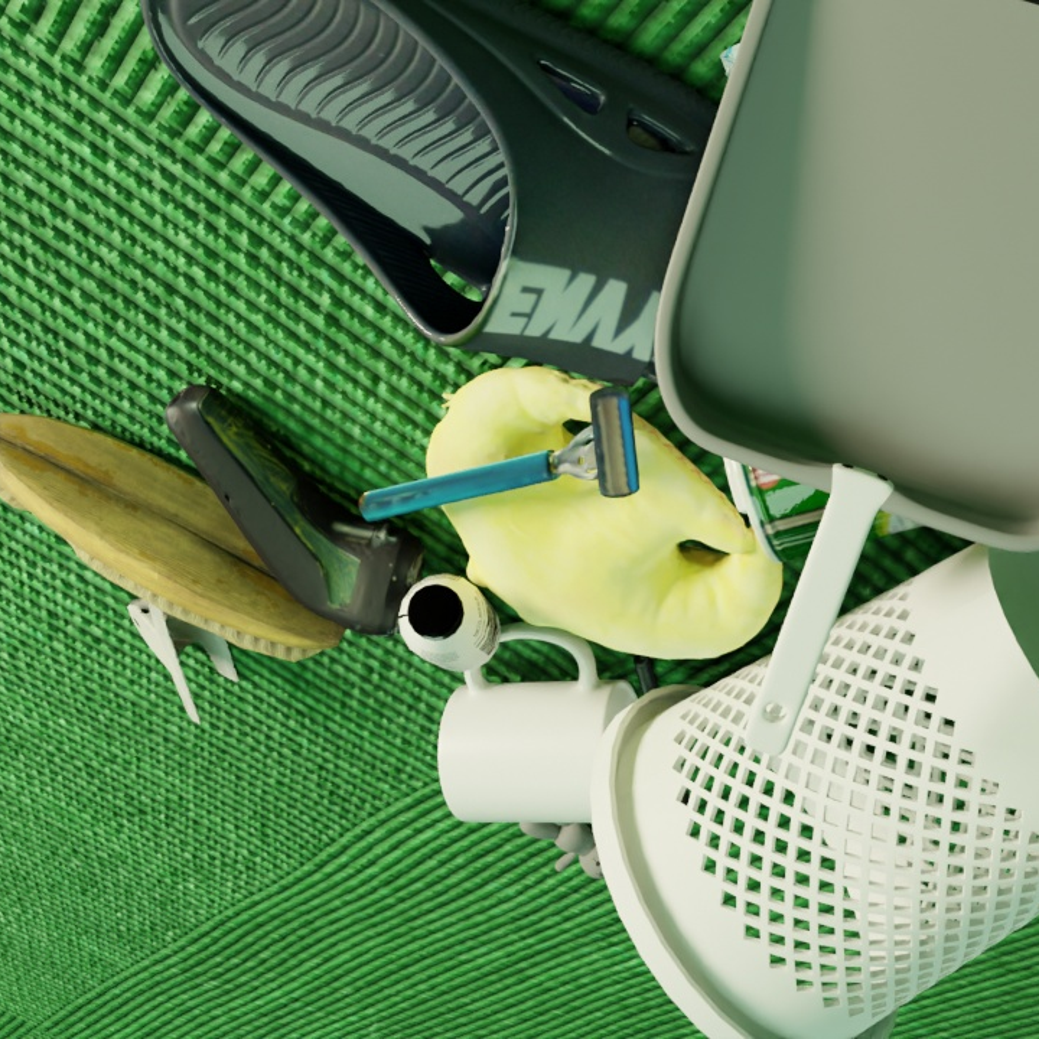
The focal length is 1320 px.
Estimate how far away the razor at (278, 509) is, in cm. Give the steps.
Edges: (165, 413), (407, 592)
True span parallel to the image plane: about 14.2 cm
Span in the image = sqrt((407 - 165)^2 + (592 - 413)^2) = 301 px
Depth = focal length * true span / span in the image = 1320 * 14.2 / 301 = 62.3 cm
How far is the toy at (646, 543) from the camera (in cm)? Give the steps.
Edges: (445, 397), (761, 630)
True span parallel to the image plane: about 17.2 cm
Span in the image = sqrt((761 - 445)^2 + (630 - 397)^2) = 393 px
Depth = focal length * true span / span in the image = 1320 * 17.2 / 393 = 57.8 cm
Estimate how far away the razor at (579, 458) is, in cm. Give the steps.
Edges: (359, 498), (638, 472)
True span parallel to the image plane: about 11.3 cm
Span in the image = sqrt((638 - 359)^2 + (498 - 472)^2) = 280 px
Depth = focal length * true span / span in the image = 1320 * 11.3 / 280 = 53.3 cm
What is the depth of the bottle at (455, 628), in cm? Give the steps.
Edges: (398, 622), (499, 622)
True span parallel to the image plane: about 4.8 cm
Span in the image = 499 - 398 = 101 px
Depth = focal length * true span / span in the image = 1320 * 4.8 / 101 = 62.7 cm
